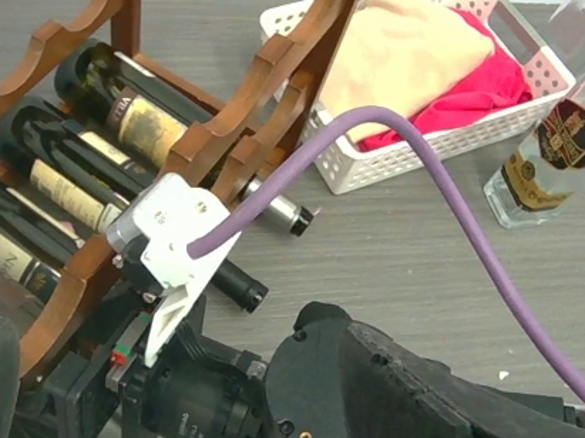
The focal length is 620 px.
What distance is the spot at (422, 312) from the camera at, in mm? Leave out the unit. 638
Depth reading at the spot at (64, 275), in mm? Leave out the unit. 304
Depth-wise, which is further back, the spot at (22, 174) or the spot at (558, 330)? spot at (558, 330)
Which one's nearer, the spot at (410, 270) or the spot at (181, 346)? spot at (181, 346)
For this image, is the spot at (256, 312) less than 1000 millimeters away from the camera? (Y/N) Y
